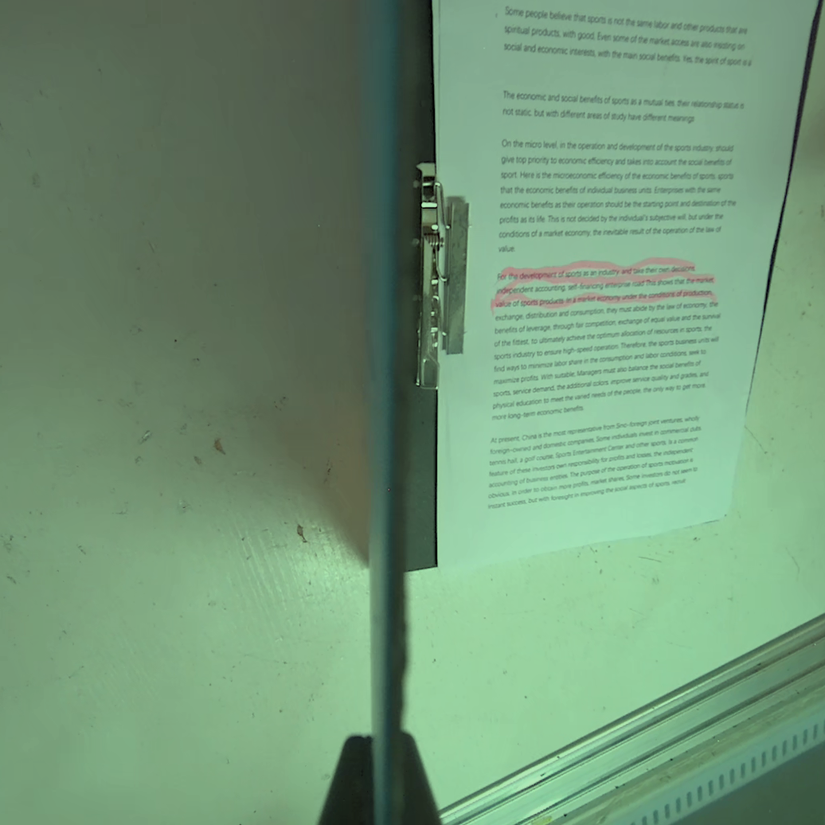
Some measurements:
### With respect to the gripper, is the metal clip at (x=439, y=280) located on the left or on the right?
right

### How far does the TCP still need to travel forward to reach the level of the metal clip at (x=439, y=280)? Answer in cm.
22.5 cm

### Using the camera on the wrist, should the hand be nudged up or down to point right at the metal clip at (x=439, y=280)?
up

